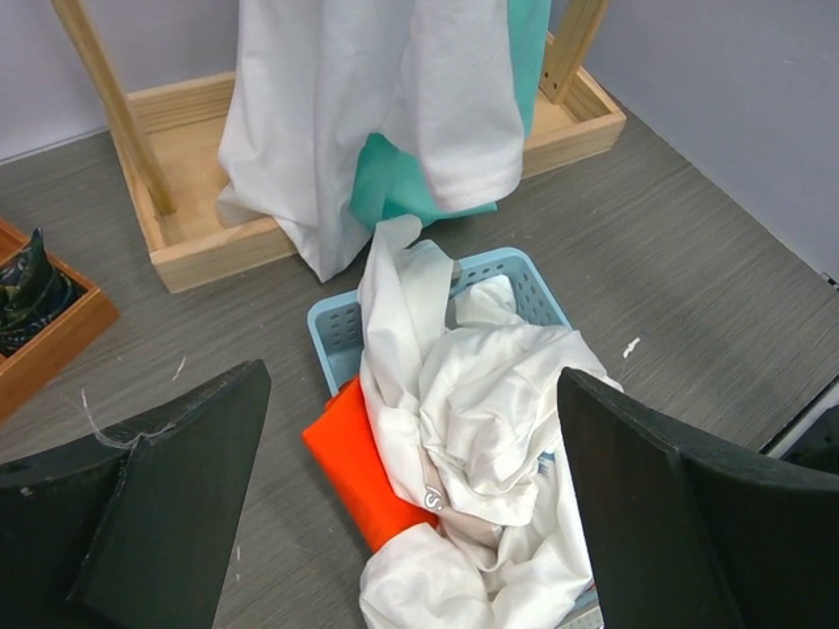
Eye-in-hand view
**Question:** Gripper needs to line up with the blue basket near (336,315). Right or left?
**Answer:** Left

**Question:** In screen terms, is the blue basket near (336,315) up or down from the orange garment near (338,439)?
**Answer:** Up

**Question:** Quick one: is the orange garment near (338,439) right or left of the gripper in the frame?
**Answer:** Left

